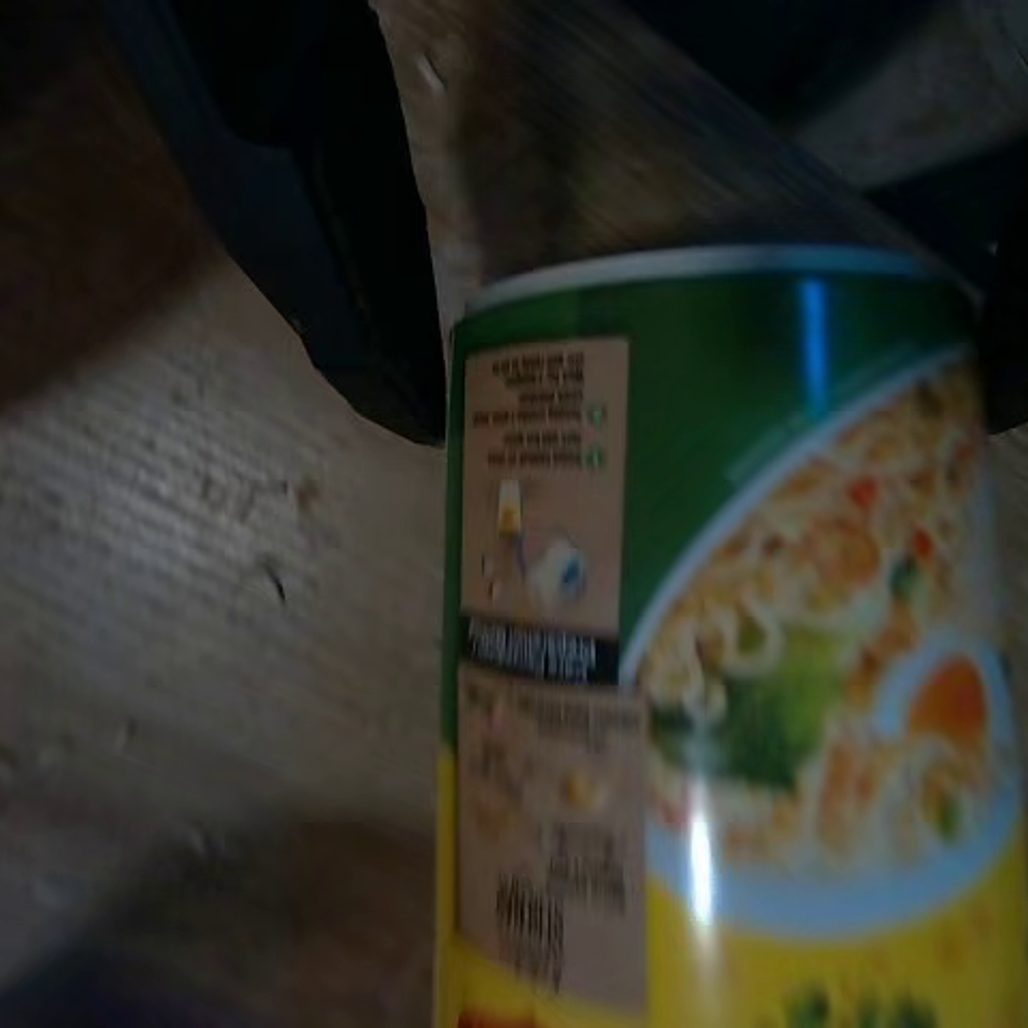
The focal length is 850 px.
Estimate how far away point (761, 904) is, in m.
0.081
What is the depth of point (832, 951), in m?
0.081
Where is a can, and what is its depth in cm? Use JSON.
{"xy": [733, 787], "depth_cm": 8.1}
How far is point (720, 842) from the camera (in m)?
0.081
